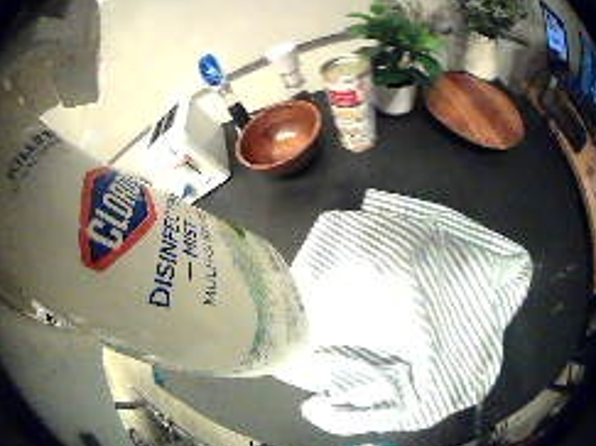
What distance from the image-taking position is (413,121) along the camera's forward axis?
13.38 inches

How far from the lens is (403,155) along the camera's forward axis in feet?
1.066

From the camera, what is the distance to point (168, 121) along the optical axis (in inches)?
15.54

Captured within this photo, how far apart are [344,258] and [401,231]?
94 millimetres

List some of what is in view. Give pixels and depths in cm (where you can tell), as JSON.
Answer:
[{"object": "potted plant", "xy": [401, 45]}, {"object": "spray bottle", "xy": [145, 260]}, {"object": "dark table", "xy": [518, 185]}, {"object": "striped cloth", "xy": [405, 309], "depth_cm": 20.2}, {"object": "wooden bowl", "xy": [278, 138], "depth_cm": 41.8}, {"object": "round wooden board", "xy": [474, 111]}]

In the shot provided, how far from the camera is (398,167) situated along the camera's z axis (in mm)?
321

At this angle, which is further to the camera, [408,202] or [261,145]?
[261,145]

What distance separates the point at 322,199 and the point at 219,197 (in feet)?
0.906

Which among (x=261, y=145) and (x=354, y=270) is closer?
(x=354, y=270)

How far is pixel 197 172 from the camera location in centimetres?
40.5

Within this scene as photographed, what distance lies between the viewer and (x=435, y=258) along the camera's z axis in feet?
0.696

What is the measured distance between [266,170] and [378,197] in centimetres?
20.2

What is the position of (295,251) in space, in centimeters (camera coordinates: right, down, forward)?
(-0.4, 5.2, 33.9)

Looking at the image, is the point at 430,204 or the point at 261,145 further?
the point at 261,145

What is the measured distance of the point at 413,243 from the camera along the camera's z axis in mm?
224

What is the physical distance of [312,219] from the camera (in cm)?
34.8

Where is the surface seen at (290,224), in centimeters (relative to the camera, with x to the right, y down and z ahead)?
(-1.4, 0.3, 36.2)

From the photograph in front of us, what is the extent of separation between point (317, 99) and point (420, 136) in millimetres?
310
